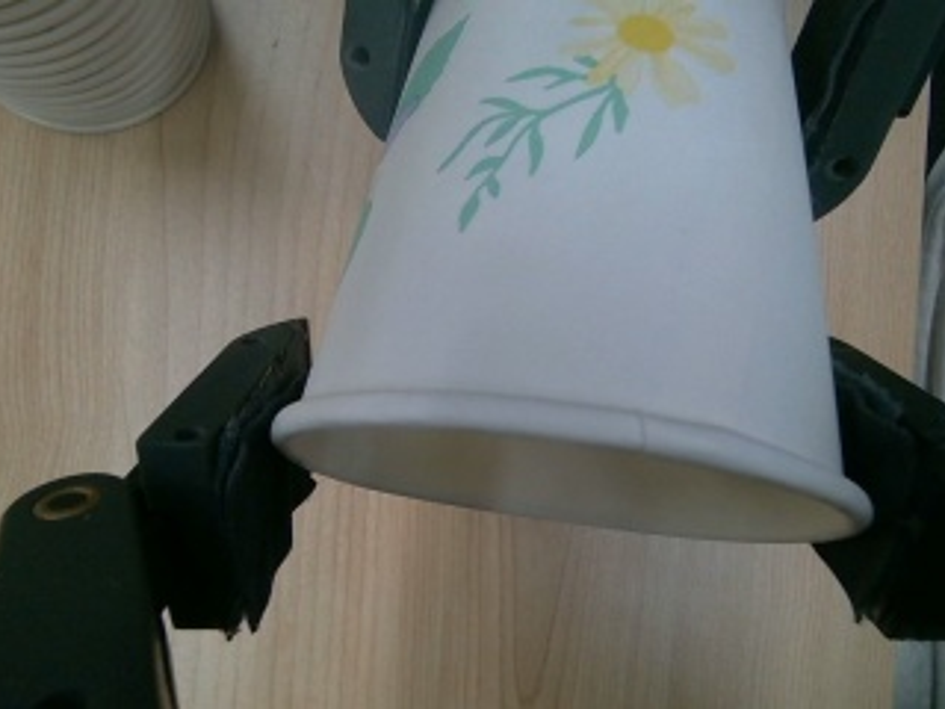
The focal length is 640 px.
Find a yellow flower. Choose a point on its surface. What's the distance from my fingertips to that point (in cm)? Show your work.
Where the fingertips would meet: at (523, 366), depth ≈ 11.2 cm
Yellow flower: at (686, 36), depth ≈ 6.6 cm
Ahead = object depth - fingertip depth = 6.6 - 11.2 = -4.6 cm
Right of the fingertips ≈ 1.3 cm
Down from the fingertips ≈ -3.5 cm
Straight-line distance = √(ahead² + right² + down²) = √((-4.6)² + 1.3² + (-3.5)²) = 5.9 cm
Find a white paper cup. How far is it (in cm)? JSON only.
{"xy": [574, 373], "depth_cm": 5.5}
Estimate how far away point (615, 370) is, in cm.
5.5
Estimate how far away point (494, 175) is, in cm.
6.3
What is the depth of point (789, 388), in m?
0.06
